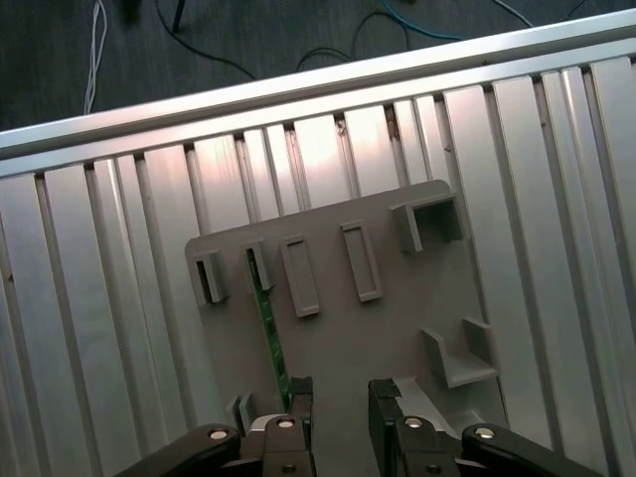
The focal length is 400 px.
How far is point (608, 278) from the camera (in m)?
0.305
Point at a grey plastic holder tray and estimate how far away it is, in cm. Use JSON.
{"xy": [368, 278], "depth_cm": 28.9}
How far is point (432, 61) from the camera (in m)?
0.304
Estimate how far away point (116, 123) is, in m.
0.305
